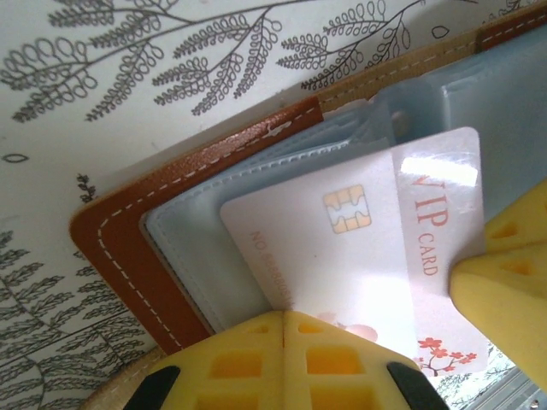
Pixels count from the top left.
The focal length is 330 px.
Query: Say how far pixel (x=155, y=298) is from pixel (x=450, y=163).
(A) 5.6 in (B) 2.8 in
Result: (B)
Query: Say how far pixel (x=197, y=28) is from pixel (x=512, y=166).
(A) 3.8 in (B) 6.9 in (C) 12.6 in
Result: (A)
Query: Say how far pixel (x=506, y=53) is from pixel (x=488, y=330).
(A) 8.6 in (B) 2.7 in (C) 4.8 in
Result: (B)
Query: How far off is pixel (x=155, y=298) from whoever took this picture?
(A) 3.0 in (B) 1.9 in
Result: (A)
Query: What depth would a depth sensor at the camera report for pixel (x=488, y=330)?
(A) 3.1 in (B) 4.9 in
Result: (A)
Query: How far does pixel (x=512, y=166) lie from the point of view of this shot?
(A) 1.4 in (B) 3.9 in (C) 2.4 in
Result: (B)
